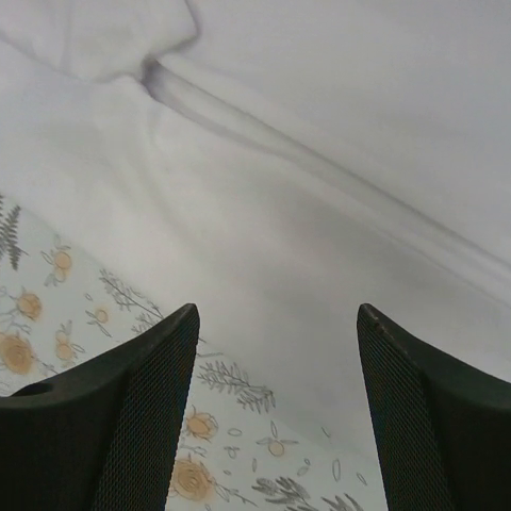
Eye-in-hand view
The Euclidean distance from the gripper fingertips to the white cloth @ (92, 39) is 0.197 m.
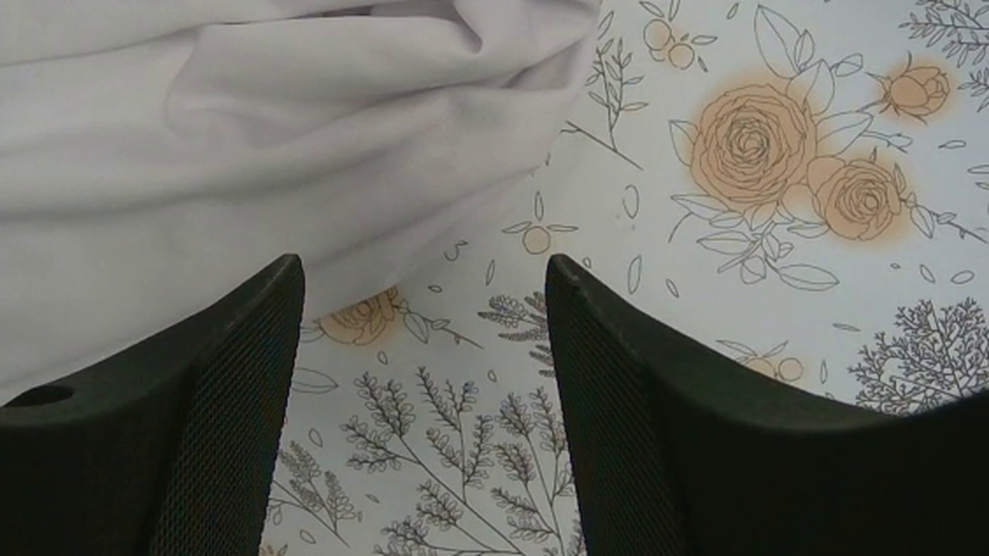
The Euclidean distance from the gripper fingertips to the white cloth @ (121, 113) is 0.102 m.
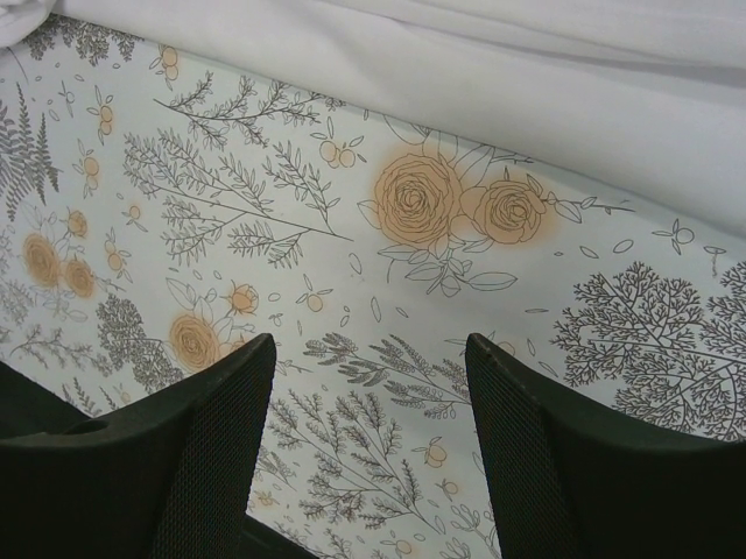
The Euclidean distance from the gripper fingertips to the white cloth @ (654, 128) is 0.126 m.
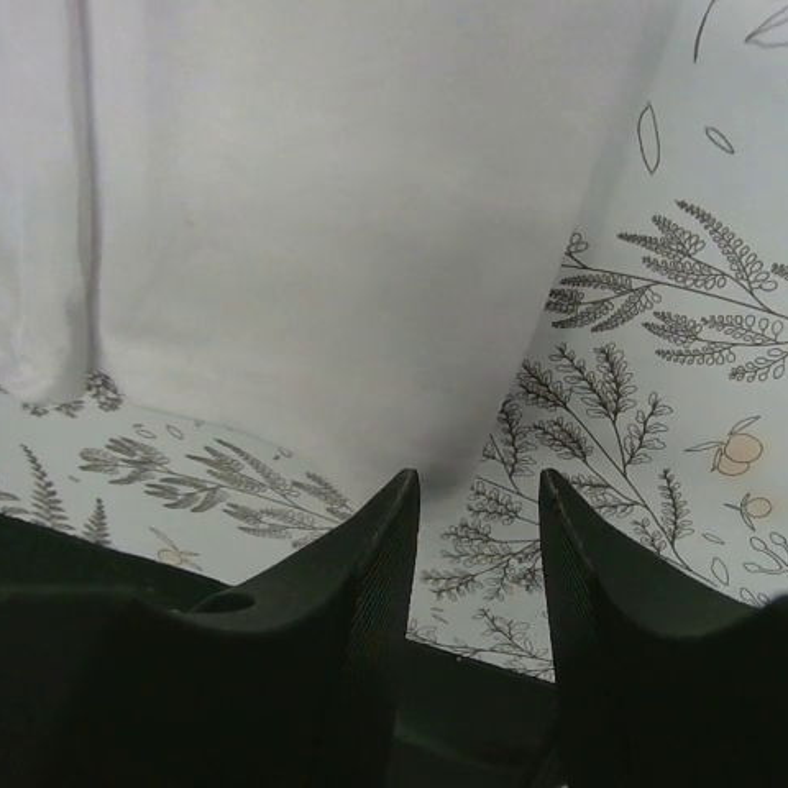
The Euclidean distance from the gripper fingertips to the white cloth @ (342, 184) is 0.074 m.
